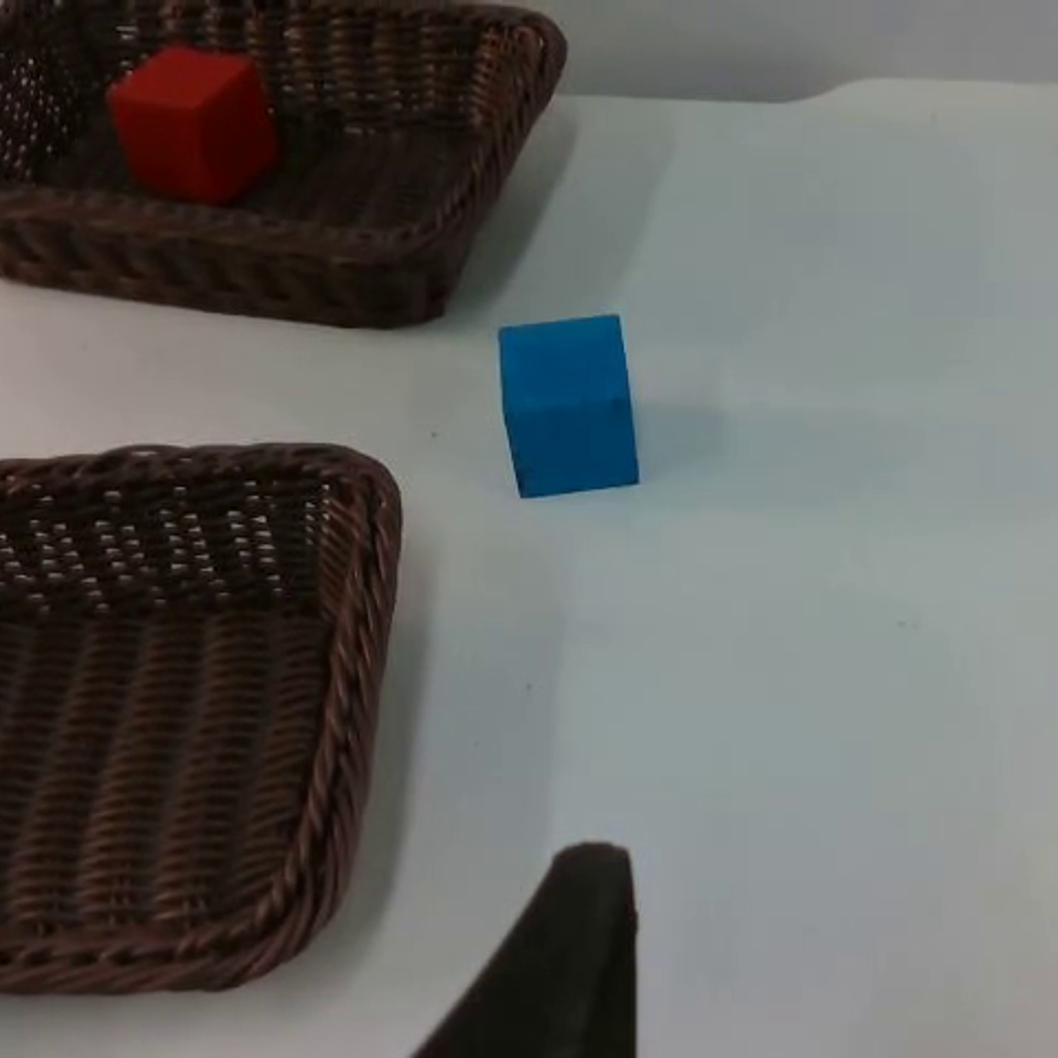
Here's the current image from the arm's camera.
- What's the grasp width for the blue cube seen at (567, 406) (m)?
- 0.047 metres
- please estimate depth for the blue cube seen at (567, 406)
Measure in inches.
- 19.8 inches
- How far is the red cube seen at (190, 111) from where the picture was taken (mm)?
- 605 millimetres
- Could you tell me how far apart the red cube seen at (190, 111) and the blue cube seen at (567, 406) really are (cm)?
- 25.0 centimetres
